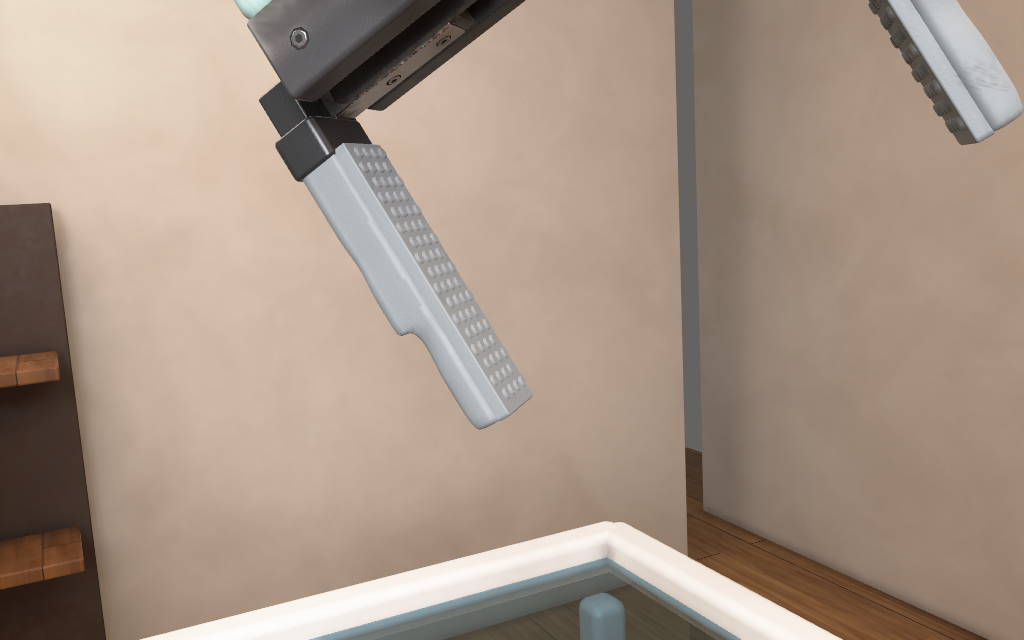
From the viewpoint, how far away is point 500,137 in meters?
2.506

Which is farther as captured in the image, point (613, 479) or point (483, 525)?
point (613, 479)

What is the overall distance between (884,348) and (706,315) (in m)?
0.800

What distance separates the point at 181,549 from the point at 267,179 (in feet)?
3.082

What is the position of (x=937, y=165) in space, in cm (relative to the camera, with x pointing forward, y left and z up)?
(241.1, -113.9, 41.4)

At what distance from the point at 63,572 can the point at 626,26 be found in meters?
2.035

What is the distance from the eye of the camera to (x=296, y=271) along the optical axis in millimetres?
2284

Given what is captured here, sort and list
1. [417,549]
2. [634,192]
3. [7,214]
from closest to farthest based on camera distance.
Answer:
[7,214] < [417,549] < [634,192]

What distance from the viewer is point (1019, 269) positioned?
224.1 cm

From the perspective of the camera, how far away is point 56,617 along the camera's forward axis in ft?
6.638

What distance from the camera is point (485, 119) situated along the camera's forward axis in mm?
2479

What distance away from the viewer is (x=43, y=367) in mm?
1768

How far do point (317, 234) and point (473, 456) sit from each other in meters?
0.772

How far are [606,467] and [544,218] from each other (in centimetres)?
80.1

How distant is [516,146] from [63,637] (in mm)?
1659

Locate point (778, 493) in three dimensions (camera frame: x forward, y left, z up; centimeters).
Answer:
(310.4, -91.8, -59.8)

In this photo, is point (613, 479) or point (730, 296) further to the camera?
point (730, 296)

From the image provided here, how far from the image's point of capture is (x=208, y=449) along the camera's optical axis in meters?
2.231

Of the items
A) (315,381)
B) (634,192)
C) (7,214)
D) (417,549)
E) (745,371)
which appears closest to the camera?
(7,214)

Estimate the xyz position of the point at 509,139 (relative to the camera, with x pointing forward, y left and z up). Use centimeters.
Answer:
(252.0, 0.7, 50.5)

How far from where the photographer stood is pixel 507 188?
253.3cm

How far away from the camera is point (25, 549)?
1.899 metres
